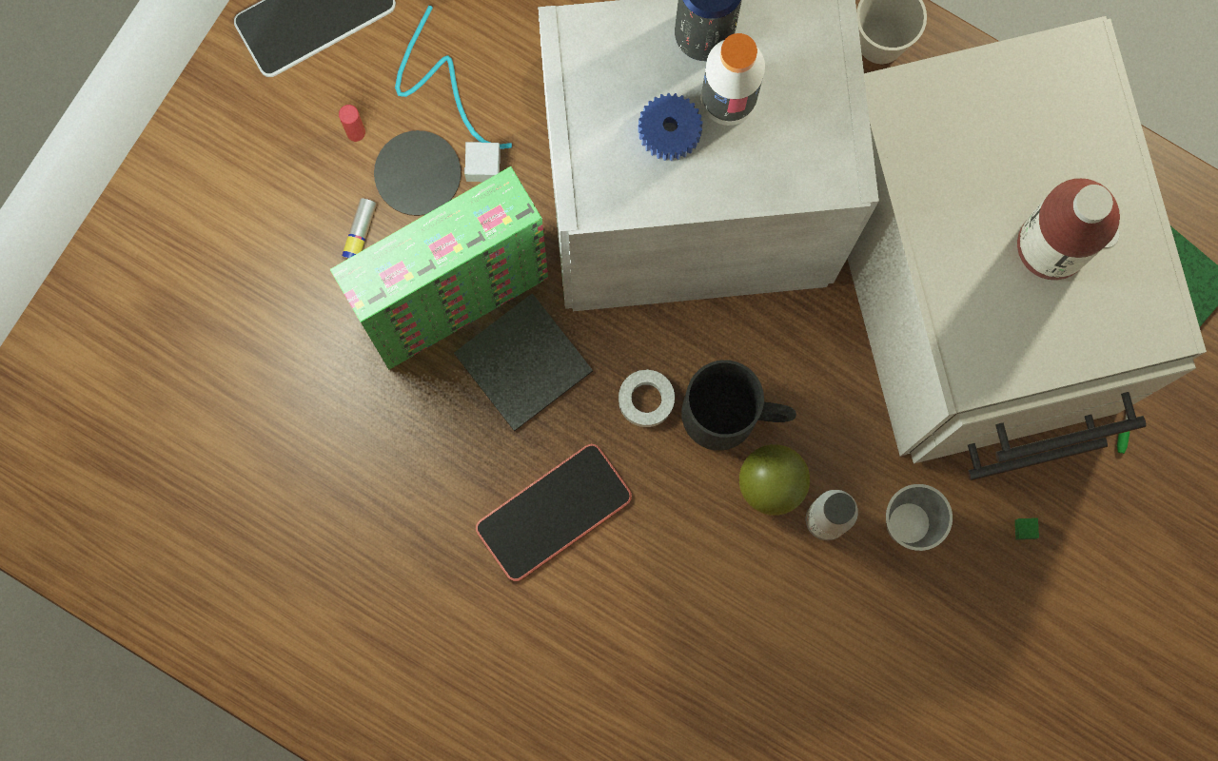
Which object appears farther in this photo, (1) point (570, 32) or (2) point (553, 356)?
(2) point (553, 356)

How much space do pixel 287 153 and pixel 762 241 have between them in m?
0.571

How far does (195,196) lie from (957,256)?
0.823 m

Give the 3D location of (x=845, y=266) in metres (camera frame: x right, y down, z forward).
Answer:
(0.247, -0.119, 2.401)

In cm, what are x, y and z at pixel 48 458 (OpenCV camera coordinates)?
(-57.7, 8.0, 236.6)

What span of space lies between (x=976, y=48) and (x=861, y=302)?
1.205ft

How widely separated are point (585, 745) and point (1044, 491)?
538mm

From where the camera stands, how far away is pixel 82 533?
2.355 metres

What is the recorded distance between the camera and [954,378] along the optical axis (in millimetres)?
2052

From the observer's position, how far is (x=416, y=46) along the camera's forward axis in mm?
2432

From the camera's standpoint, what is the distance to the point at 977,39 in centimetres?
243.7

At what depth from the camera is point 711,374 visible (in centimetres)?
233.5

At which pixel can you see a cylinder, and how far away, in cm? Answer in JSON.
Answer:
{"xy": [352, 123], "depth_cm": 234.4}

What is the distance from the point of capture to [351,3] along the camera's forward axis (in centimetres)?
243.0

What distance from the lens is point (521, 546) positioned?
2.348 metres

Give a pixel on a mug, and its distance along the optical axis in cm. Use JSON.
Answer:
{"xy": [727, 405], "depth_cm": 237.5}

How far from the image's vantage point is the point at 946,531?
7.496ft

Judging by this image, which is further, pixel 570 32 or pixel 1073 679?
pixel 1073 679

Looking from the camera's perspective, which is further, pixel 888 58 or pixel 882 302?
pixel 888 58
